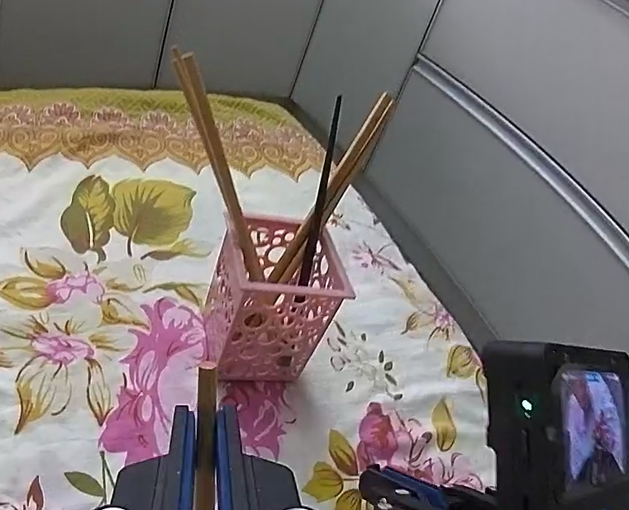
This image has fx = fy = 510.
Q1. For this image, determine the depth of the spot at [46, 160]. (in centimetres) A rough figure will do. Answer in JSON.
A1. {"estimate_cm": 46}

Q2. Camera-to-spot at [240, 174] range, in centimetres? A rough figure will do. Answer in JSON.
A2. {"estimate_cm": 57}

Q3. Between the spot at [169, 483] and the spot at [149, 134], which is at greater depth? Answer in JSON.
A3. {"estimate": "spot at [149, 134]"}

Q4. Less than 50 cm from the camera: is that where the spot at [224, 259] is? Answer in JSON.
A4. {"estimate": true}

Q5. distance camera the spot at [288, 292]
(in centimetres) A rough figure will do. Answer in JSON.
A5. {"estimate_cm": 31}

Q6. Find the depth of the spot at [626, 488]. (in centimetres) A rough figure will do. Answer in JSON.
A6. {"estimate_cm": 16}

